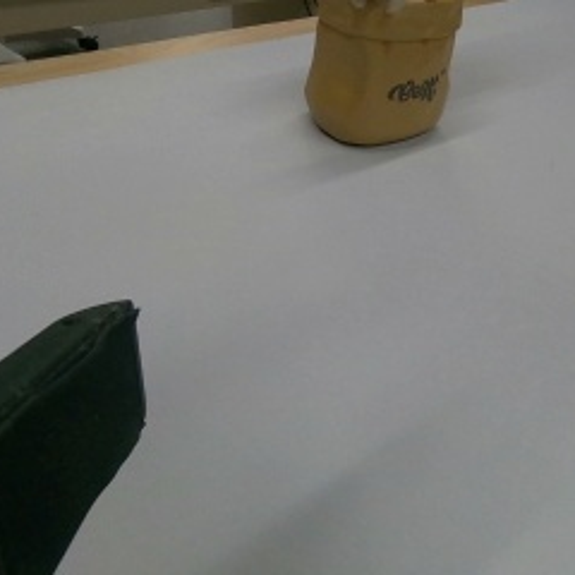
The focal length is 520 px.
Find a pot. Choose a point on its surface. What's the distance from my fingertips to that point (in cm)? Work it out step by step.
Where the fingertips would meet: at (382, 322), depth ~ 11.4 cm
Pot: at (382, 68), depth ~ 27.1 cm
Ahead = object depth - fingertip depth = 27.1 - 11.4 = 15.7 cm
Right of the fingertips ~ 1.3 cm
Down from the fingertips ~ -12.2 cm
Straight-line distance = sqrt(ahead**2 + right**2 + down**2) = sqrt(15.7**2 + 1.3**2 + (-12.2)**2) = 19.9 cm
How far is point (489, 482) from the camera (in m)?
0.158
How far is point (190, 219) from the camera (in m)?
0.243
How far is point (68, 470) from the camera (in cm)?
6.8
